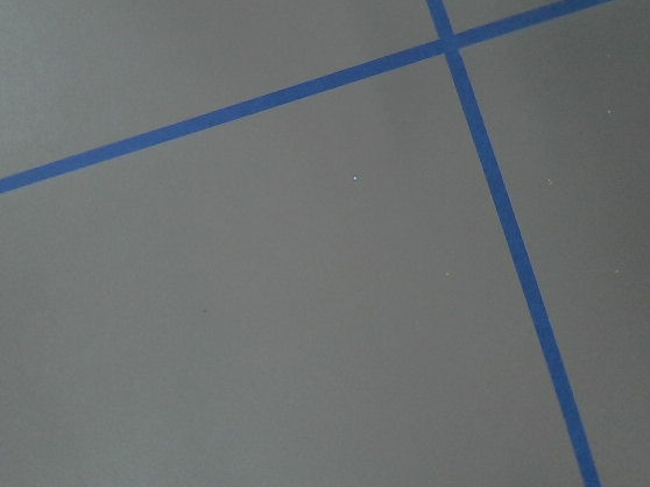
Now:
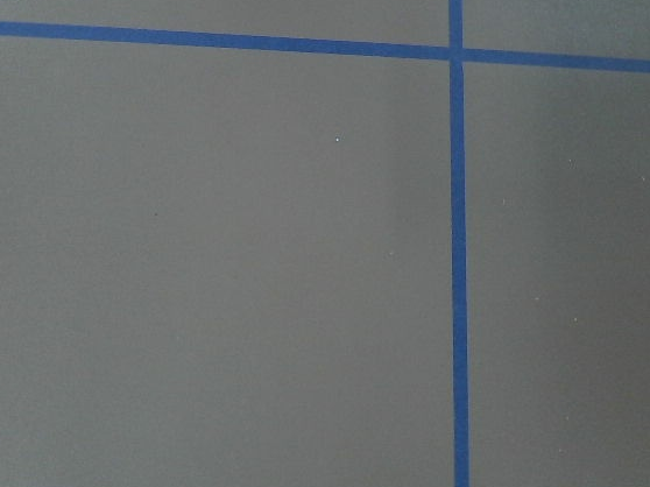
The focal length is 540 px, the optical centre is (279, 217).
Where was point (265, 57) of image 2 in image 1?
[256, 120]
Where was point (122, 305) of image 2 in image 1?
[204, 406]
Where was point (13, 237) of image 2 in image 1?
[85, 374]
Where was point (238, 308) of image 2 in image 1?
[312, 374]
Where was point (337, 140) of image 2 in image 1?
[354, 177]
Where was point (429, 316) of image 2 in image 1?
[506, 323]
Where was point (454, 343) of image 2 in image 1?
[541, 341]
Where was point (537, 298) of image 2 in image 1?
[616, 269]
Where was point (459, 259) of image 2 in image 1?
[519, 255]
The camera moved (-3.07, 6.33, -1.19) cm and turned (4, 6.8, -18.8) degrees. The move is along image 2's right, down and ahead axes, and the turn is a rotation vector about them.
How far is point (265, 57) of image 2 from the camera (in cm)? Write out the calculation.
Match in image 1: (256, 120)
Lens distortion: small
With the camera's turn undone = (256, 120) rotated by (-4, -6.8, 18.8) degrees = (219, 145)
Parallax in y = 145 - 57 = 88 px
Pixels from centre = 145 - 217 = -72 px
Depth = (focal length · move down - pixels from centre · move ahead) / parallax = (540 · 6.33 - (-72) · (-1.19)) / 88 = (3418.2 - 85.68) / 88 = 3332.52 / 88 = 37.9 cm
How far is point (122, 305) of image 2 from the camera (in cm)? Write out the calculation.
Match in image 1: (204, 406)
Lens distortion: small
With the camera's turn undone = (204, 406) rotated by (-4, -6.8, 18.8) degrees = (68, 408)
Parallax in y = 408 - 305 = 103 px
Pixels from centre = 408 - 217 = 191 px
Depth = (focal length · move down - pixels from centre · move ahead) / parallax = (540 · 6.33 - 191 · (-1.19)) / 103 = (3418.2 - (-227.29)) / 103 = 3645.49 / 103 = 35.4 cm
